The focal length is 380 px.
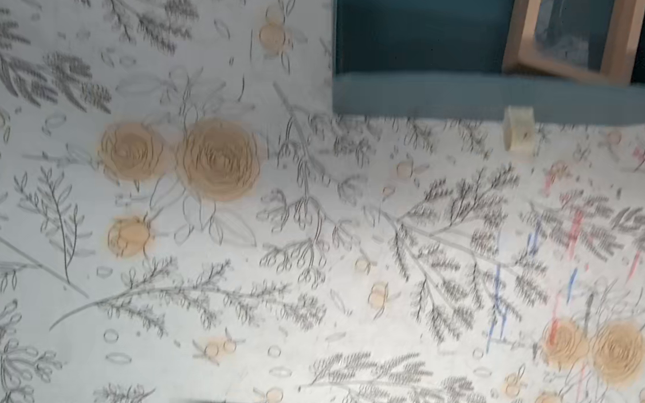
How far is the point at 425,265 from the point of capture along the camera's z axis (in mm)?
213

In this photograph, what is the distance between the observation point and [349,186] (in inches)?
8.41

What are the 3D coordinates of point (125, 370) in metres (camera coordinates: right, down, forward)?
(-0.097, 0.081, 0.213)

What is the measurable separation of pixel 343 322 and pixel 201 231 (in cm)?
8.7

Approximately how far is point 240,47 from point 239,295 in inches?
4.74

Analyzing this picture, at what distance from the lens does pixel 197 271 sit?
21.4cm

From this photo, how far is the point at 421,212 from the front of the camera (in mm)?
213

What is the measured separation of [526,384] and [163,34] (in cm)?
27.1

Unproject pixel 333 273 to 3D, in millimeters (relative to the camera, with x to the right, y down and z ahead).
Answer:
(8, 38, 213)

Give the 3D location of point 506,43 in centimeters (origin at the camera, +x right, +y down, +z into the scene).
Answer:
(10.7, -8.5, 21.2)

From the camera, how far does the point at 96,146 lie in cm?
21.4

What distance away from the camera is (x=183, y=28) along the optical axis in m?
0.21

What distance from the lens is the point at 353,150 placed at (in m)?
0.21

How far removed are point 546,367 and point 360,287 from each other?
12.8cm

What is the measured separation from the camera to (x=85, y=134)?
21.4 centimetres

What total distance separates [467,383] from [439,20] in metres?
0.20

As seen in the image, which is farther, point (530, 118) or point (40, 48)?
point (40, 48)

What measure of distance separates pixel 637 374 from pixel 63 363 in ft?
1.09

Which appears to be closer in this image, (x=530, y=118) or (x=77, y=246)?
(x=530, y=118)

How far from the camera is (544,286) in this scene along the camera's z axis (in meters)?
0.21
